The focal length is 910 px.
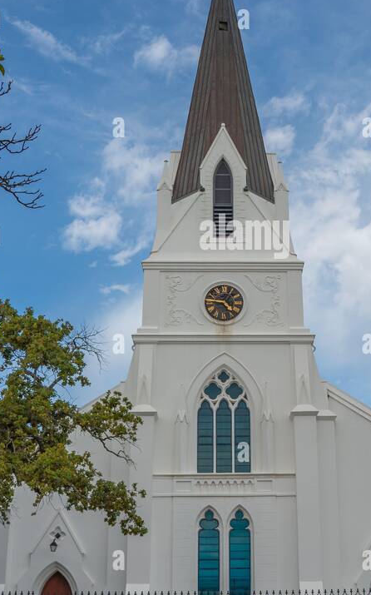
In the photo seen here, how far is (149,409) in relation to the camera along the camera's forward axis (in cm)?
3013

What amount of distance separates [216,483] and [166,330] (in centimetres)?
563

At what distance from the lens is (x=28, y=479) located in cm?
1937

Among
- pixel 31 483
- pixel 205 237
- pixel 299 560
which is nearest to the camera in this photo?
pixel 31 483

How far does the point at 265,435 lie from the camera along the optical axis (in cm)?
3048

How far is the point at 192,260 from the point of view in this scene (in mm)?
33188

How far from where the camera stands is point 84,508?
2132 cm

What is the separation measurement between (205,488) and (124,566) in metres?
3.55

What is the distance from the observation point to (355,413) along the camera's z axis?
104 feet

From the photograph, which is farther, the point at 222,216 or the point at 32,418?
the point at 222,216

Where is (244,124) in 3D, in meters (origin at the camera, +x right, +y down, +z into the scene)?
(2.47, -7.18, 37.41)

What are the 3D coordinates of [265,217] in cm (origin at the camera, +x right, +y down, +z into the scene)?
(310, -308, 3487)

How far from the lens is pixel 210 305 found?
32.7 m

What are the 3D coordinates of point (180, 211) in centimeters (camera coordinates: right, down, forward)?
(-17, -329, 3486)

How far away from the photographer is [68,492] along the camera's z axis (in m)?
20.9

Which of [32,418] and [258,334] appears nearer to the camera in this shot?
[32,418]

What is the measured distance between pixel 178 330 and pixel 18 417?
39.6 feet

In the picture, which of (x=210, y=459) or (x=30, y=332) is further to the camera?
(x=210, y=459)

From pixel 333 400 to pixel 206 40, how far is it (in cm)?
1789

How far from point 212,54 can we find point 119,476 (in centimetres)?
1921

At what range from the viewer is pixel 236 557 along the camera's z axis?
2945 centimetres

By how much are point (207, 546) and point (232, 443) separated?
136 inches

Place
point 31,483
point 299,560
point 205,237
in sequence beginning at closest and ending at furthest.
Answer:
point 31,483 → point 299,560 → point 205,237
